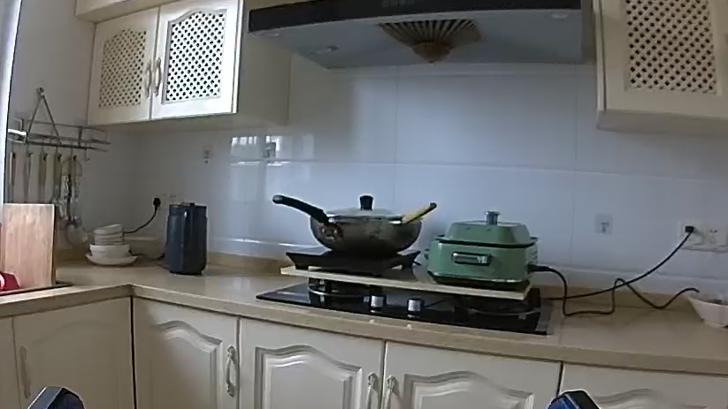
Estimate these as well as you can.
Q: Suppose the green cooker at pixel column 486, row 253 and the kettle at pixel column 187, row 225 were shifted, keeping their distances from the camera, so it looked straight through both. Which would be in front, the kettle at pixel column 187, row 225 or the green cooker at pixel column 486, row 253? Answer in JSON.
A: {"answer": "the green cooker"}
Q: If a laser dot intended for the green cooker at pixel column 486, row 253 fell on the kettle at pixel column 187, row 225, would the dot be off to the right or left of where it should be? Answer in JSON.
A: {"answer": "left"}
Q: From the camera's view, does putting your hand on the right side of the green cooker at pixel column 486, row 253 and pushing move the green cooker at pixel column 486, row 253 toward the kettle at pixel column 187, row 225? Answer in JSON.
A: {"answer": "yes"}
